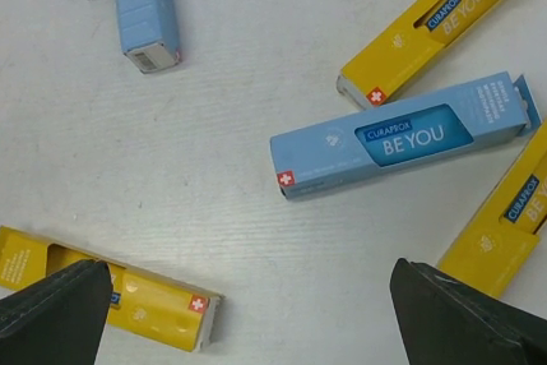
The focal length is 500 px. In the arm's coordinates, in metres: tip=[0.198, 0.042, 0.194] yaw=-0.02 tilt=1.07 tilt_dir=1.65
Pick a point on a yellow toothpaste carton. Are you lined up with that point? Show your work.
Yellow toothpaste carton: pixel (485, 258)
Where the gripper would land if it went straight down: (299, 283)
Gap right in the image ≈ 0.112 m
Gap up in the image ≈ 0.013 m
Image right, in the arm's axes = (cos(yaw), sin(yaw)) = (cos(-0.02), sin(-0.02)) = (1.000, -0.020)
Image up, in the arm's axes = (-sin(yaw), cos(yaw)) = (0.020, 1.000)
Move = gap right · image right + gap up · image up = 0.112 · (1.000, -0.020) + 0.013 · (0.020, 1.000) = (0.112, 0.011) m
Goal = tip + move = (0.198, 0.042) + (0.112, 0.011) = (0.310, 0.053) m
Distance to move = √(0.112² + 0.011²) = 0.113 m
Lined up (within 0.02 m)? 0.113 ≥ 0.02, so no
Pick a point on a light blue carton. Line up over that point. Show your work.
Light blue carton: pixel (481, 112)
Where the gripper would land if it went straight down: (299, 283)
Gap right in the image ≈ 0.118 m
Gap up in the image ≈ 0.103 m
Image right, in the arm's axes = (cos(yaw), sin(yaw)) = (cos(-0.02), sin(-0.02)) = (1.000, -0.020)
Image up, in the arm's axes = (-sin(yaw), cos(yaw)) = (0.020, 1.000)
Move = gap right · image right + gap up · image up = 0.118 · (1.000, -0.020) + 0.103 · (0.020, 1.000) = (0.120, 0.101) m
Goal = tip + move = (0.198, 0.042) + (0.120, 0.101) = (0.318, 0.143) m
Distance to move = √(0.120² + 0.101²) = 0.157 m
Lined up to begin with (within 0.02 m)? 0.157 ≥ 0.02, so no
